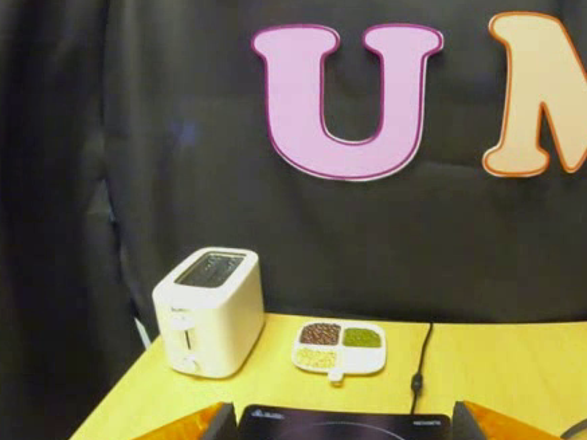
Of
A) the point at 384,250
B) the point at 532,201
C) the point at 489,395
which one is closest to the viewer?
the point at 489,395

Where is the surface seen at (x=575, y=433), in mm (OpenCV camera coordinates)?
(319, 289, 361)

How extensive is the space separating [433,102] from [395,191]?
7.05 inches

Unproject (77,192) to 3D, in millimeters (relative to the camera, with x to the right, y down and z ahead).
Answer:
(-431, -61, 774)

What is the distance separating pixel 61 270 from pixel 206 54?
0.535 metres

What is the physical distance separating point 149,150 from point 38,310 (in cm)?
40.8

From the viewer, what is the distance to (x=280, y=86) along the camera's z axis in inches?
27.18

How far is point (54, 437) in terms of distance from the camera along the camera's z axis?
688 mm

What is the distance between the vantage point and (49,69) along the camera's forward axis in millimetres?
638

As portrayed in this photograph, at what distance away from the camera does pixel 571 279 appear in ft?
2.206

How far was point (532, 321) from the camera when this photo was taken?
72.3 centimetres

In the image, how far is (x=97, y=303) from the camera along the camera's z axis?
844mm

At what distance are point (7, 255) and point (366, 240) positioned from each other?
63.8 centimetres

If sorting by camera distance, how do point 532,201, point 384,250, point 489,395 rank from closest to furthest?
1. point 489,395
2. point 532,201
3. point 384,250

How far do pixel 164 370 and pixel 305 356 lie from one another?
234mm

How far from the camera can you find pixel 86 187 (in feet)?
2.596

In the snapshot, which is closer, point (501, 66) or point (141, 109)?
point (501, 66)

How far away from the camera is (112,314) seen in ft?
2.841

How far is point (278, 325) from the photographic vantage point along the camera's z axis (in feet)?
2.586

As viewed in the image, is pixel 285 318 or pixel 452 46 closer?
pixel 452 46

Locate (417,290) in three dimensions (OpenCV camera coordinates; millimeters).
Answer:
(224, 148, 753)

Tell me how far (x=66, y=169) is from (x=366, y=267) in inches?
23.79

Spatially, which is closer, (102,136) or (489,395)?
(489,395)
